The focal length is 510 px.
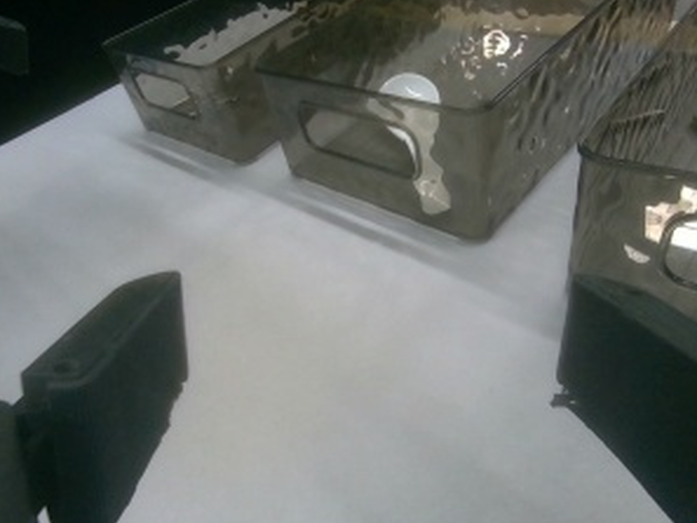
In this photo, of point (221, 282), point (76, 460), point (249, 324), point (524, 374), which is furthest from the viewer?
point (221, 282)

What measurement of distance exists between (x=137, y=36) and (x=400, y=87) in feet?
0.737

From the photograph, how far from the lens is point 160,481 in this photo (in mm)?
202

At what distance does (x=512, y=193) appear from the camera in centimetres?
26.8

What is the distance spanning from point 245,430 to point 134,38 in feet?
1.133

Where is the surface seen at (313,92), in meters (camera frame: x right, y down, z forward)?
(-0.019, -0.090, 0.273)

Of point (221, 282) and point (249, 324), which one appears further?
point (221, 282)

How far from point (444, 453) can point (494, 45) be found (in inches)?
14.19

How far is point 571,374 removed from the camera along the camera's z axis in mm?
92

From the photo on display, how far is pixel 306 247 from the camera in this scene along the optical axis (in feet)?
0.956

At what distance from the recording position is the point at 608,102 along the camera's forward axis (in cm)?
32.7

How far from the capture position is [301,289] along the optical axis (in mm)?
268

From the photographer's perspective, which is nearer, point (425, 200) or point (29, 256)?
point (425, 200)

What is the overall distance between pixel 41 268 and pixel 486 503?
0.987 feet

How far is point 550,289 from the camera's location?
23.9 centimetres

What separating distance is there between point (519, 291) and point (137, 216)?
0.255 m

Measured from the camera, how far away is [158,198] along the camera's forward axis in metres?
0.361

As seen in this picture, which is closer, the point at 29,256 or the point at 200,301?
the point at 200,301

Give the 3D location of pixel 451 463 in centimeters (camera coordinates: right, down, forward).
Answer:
(3.8, 7.4, 18.8)

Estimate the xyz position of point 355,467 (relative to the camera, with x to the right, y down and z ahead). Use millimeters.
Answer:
(2, 78, 193)

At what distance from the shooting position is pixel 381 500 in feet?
0.598

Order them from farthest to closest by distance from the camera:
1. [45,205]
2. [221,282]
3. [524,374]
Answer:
1. [45,205]
2. [221,282]
3. [524,374]

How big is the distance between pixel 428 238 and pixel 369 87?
15.7 centimetres
